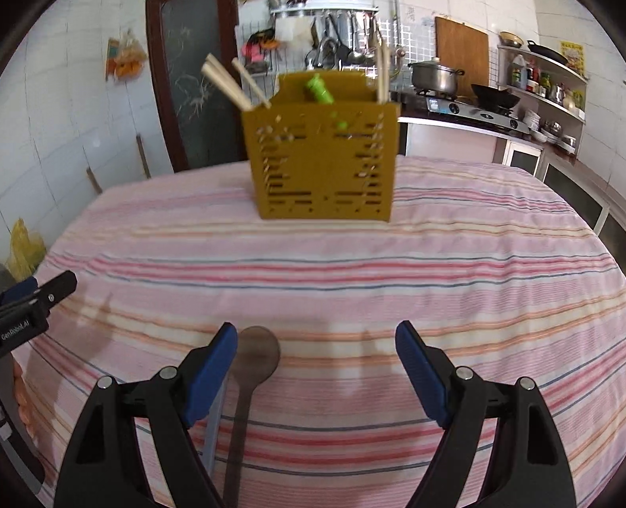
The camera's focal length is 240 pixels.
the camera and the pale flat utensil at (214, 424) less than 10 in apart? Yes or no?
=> yes
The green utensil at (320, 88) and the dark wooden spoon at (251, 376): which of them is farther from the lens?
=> green utensil
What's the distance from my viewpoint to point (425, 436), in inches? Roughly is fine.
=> 4
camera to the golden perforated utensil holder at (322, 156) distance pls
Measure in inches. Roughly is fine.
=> 9
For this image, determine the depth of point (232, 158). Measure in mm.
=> 1527
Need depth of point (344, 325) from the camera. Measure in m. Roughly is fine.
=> 0.17
